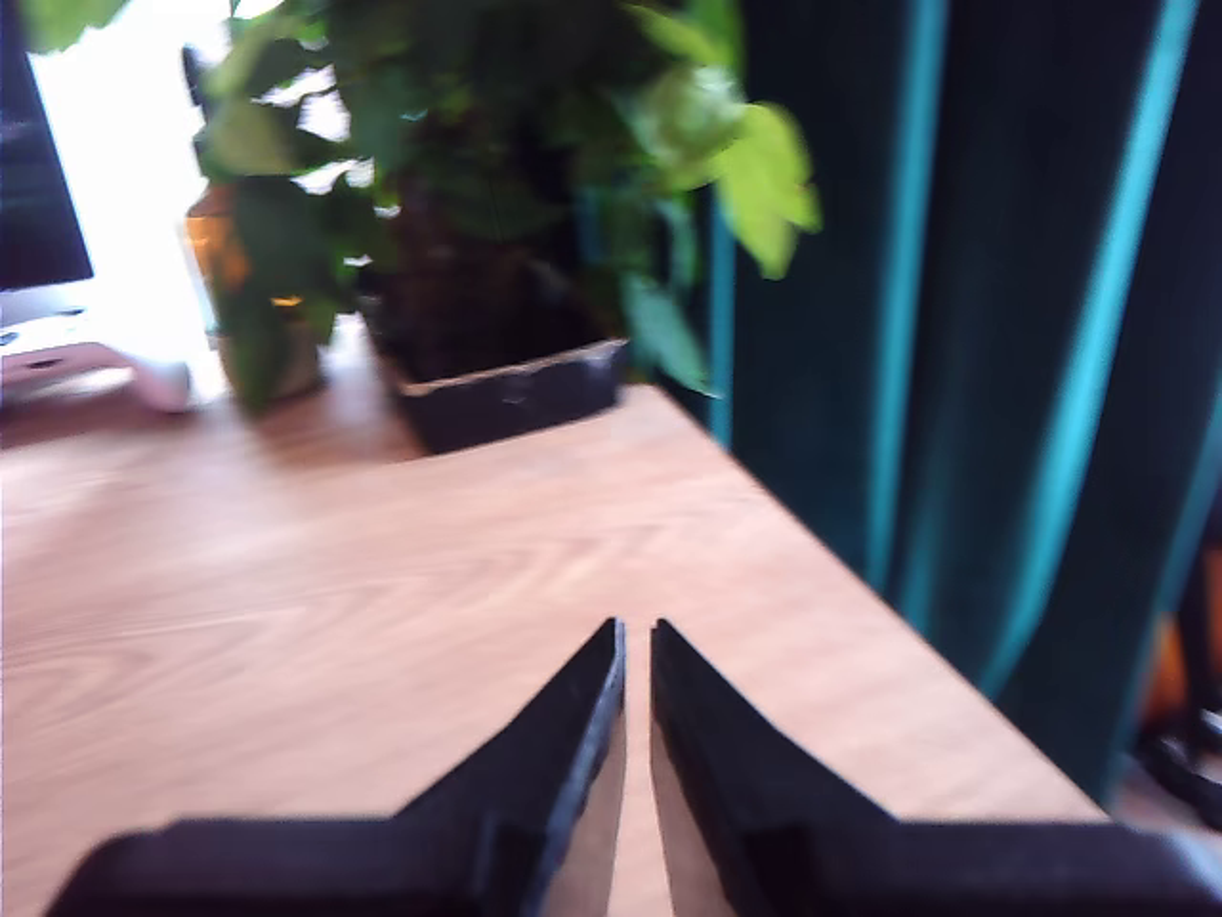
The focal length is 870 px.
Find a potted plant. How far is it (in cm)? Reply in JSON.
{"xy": [503, 218], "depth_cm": 43.3}
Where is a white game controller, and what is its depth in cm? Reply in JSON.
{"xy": [52, 348], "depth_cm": 49.8}
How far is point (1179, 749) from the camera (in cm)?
102.3
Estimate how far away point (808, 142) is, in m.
0.602
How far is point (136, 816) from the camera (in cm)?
27.1
